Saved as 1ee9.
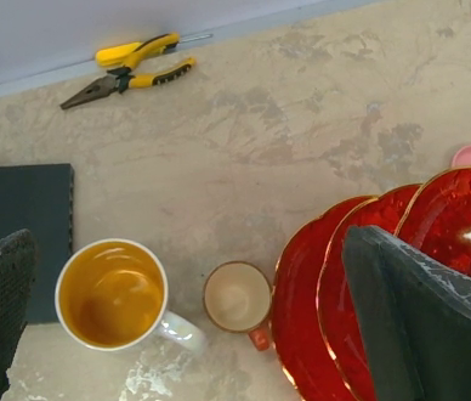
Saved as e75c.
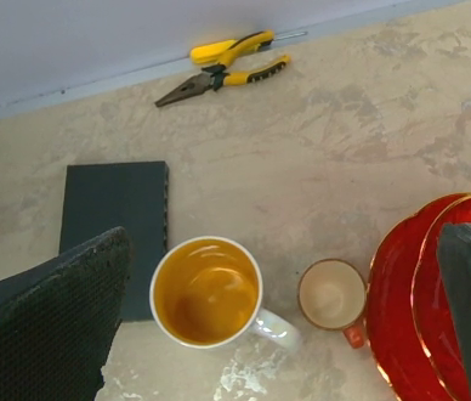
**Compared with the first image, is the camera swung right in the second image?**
No.

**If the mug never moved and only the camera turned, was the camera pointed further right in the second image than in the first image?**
No.

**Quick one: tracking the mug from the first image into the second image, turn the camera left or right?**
Right.

